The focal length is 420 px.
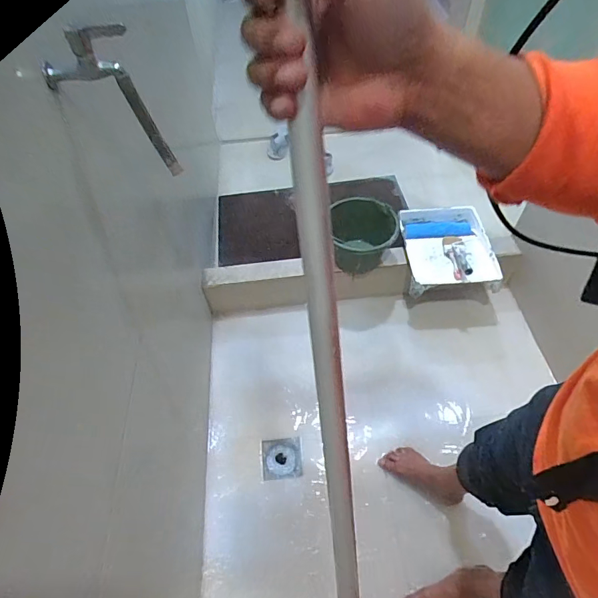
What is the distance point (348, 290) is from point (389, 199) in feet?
2.189

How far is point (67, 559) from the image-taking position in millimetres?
1063

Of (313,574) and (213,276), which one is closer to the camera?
(313,574)

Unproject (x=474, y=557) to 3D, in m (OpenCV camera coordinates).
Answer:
(0.477, 0.704, 1.143)

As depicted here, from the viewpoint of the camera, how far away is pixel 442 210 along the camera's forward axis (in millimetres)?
1667

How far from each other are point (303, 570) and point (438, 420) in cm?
60.2

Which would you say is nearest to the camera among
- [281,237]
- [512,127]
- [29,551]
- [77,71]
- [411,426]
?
[512,127]

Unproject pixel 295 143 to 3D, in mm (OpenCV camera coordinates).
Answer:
(-2, -107, 288)

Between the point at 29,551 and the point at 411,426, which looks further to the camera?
the point at 411,426

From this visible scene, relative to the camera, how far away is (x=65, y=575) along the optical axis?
1.047 meters

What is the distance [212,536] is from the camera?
117.4 centimetres

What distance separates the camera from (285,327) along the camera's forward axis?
1.522 m

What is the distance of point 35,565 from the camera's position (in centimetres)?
101.8

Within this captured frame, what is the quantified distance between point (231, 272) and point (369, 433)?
72.2cm

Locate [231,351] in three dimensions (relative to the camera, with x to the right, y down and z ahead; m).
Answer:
(-0.240, 0.187, 1.501)

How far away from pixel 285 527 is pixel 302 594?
0.527 ft

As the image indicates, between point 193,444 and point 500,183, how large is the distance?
4.309 feet

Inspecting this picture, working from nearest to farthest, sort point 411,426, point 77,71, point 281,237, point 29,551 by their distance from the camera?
point 77,71
point 29,551
point 411,426
point 281,237

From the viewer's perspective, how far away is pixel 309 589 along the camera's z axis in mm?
1067

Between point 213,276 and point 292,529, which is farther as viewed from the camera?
point 213,276

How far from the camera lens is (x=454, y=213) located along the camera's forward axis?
166.2cm

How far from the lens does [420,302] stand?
5.309 ft

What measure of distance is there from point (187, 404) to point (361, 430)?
1.917ft
